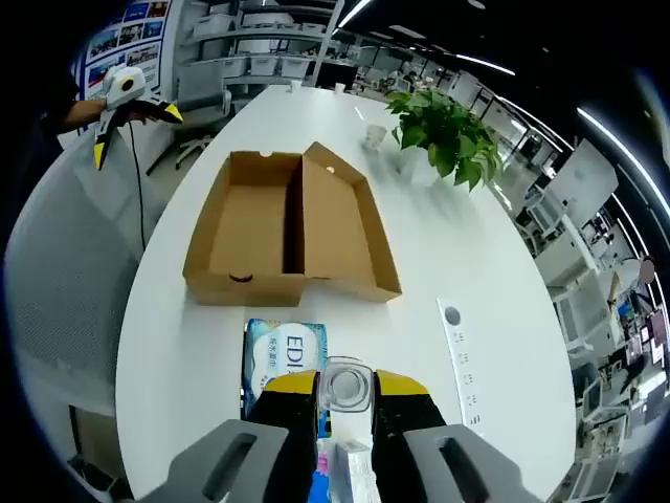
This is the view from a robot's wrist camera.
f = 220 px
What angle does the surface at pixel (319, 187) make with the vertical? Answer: 59 degrees.
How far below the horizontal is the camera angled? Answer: 50 degrees.
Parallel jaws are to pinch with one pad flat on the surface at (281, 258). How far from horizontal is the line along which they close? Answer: 89 degrees.
